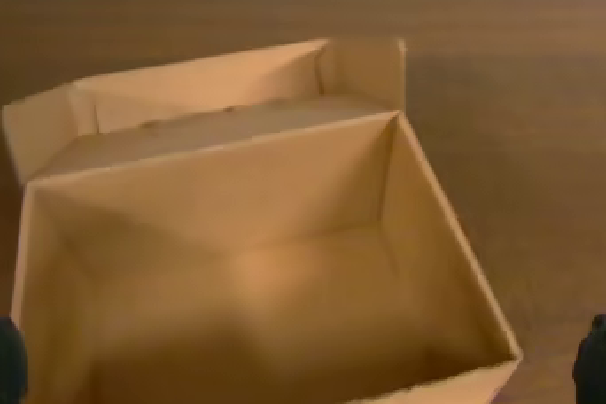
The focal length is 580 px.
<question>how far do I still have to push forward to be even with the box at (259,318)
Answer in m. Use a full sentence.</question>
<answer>In the gripper's forward direction, the gap from the tips to the box measures 0.183 m.</answer>
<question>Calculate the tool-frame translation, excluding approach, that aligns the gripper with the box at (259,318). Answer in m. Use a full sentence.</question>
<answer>The in-plane displacement from the gripper axis to the box at (259,318) amounts to 0.029 m to the left and 0.166 m down.</answer>
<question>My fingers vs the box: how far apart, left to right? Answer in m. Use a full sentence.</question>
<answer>The left-right offset of the box with respect to the end effector is 0.029 m to the left.</answer>
